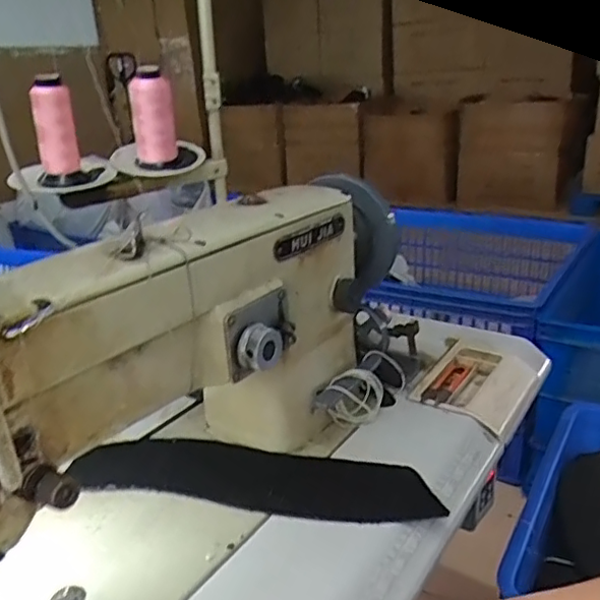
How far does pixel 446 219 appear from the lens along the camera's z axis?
7.558ft

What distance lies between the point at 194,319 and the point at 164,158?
0.416 m

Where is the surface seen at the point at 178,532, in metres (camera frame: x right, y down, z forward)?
(-0.098, 0.186, 0.491)

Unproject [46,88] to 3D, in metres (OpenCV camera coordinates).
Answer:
(-0.288, -0.239, 0.694)

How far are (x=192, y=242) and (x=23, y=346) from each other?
14.5 centimetres

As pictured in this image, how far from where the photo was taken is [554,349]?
4.790ft

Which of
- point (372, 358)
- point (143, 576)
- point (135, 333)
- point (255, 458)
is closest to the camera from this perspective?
point (135, 333)

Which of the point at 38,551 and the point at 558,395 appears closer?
the point at 38,551

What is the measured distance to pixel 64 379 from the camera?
14.51 inches

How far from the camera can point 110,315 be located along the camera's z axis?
38.4 cm

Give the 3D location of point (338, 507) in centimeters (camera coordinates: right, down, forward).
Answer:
(3.1, 17.0, 50.0)

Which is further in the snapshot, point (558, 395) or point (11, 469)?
point (558, 395)

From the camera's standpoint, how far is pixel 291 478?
1.764 ft

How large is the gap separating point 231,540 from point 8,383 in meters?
0.227

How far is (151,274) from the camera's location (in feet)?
1.349

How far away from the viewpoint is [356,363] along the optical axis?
66.5 centimetres

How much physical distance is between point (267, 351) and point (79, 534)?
214 millimetres

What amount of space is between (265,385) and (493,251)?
173.1 centimetres

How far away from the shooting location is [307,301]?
564mm

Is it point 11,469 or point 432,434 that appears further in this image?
point 432,434

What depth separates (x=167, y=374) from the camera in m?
0.444

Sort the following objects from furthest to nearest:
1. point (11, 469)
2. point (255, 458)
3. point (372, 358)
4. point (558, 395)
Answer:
point (558, 395) > point (372, 358) > point (255, 458) > point (11, 469)

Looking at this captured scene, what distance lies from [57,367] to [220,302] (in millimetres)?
140
